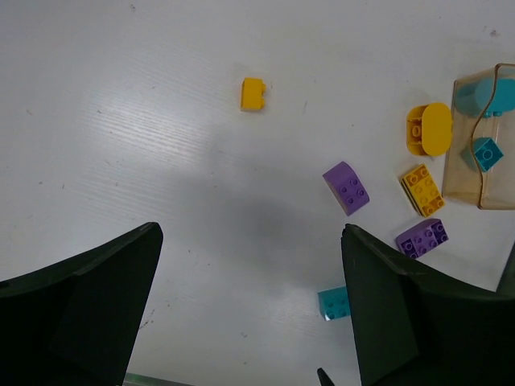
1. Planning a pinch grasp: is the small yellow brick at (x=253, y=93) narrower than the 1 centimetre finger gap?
no
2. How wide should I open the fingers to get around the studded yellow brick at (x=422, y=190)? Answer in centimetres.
Close to 4 centimetres.
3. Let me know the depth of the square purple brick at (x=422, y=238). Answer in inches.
The square purple brick at (x=422, y=238) sits about 16 inches away.
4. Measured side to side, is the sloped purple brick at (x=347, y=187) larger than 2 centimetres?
yes
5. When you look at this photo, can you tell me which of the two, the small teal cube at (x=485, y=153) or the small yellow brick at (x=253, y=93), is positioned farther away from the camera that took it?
The farther one is the small teal cube.
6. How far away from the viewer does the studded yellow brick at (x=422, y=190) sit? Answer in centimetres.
Roughly 39 centimetres from the viewpoint.
